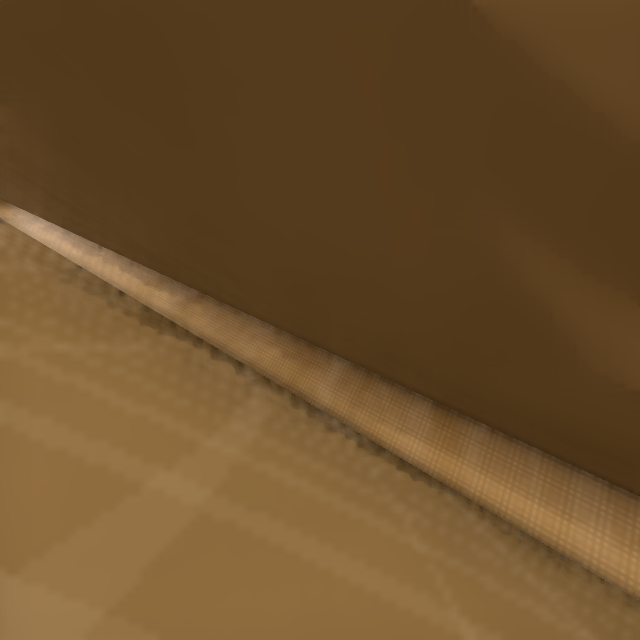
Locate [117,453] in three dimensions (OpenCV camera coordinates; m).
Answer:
(-0.087, 0.057, 0.097)

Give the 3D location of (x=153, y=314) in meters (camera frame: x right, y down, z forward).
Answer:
(-0.559, -0.018, 0.757)

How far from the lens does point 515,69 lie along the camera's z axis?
53 mm

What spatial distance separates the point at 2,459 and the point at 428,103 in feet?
0.553

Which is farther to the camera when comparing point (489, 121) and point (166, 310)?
point (166, 310)

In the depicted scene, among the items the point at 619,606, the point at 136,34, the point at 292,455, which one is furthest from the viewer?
the point at 619,606

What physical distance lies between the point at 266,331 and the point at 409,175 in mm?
696

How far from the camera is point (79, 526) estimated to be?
2.52 inches

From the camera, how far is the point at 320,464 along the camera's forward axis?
21.0 centimetres

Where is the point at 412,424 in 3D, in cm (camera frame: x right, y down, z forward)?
(21.7, 24.6, 53.0)

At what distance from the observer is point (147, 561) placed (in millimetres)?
64

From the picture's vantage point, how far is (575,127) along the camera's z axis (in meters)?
0.056

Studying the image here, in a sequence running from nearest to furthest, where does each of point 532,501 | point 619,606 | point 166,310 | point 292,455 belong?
point 292,455, point 619,606, point 532,501, point 166,310

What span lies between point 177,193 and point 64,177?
0.981 ft

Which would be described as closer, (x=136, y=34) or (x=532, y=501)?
(x=136, y=34)

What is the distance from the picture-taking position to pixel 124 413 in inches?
5.03

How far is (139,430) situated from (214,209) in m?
0.168

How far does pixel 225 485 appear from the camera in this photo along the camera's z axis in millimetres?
113

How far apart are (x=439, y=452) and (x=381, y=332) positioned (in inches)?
15.91

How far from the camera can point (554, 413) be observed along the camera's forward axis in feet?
0.774

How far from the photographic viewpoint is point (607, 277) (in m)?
0.085

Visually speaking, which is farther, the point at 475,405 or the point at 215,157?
the point at 475,405
